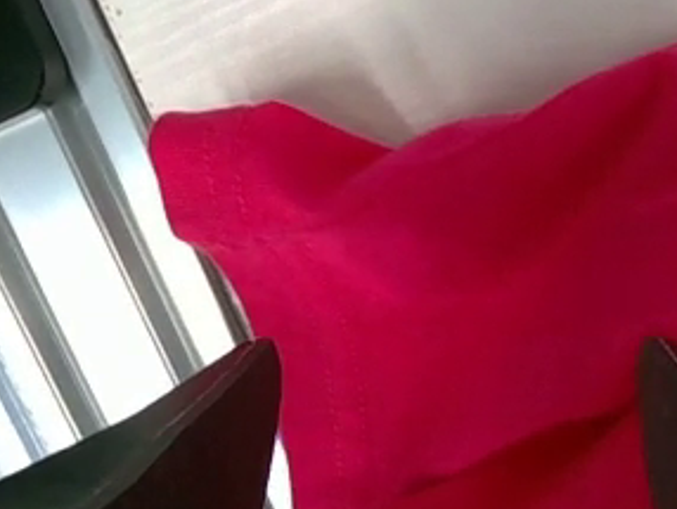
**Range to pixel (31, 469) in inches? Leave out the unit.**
3.9

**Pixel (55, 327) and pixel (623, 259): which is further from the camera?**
pixel (55, 327)

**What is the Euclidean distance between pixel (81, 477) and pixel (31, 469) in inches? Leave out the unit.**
0.3

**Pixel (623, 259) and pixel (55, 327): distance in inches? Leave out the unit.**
5.2

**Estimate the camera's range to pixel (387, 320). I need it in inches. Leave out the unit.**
7.3

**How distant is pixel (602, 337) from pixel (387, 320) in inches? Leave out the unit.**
1.7

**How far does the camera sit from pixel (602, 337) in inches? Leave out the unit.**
6.7

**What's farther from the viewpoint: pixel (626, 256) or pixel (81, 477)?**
pixel (626, 256)

